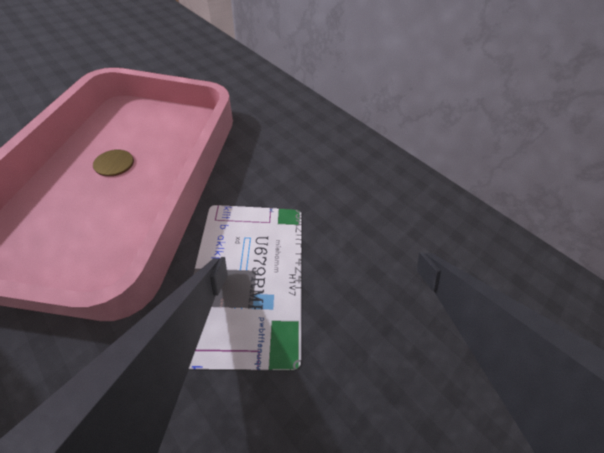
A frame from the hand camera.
camera-to-tray @ (95, 211) distance (centimeters): 15
the surface at (339, 58) depth beyond the surface at (476, 23) (centimeters): 15
nearest pick (the card @ (252, 289), the coin @ (113, 163)): card
the surface at (46, 82) range from camera (centimeters): 21
the surface at (340, 203) depth estimate (centimeters): 17
the surface at (174, 211) depth value (centimeters): 13
distance between the card @ (252, 289) and the surface at (340, 203) (centimeters): 8
the surface at (549, 174) camera distance (centimeters): 33
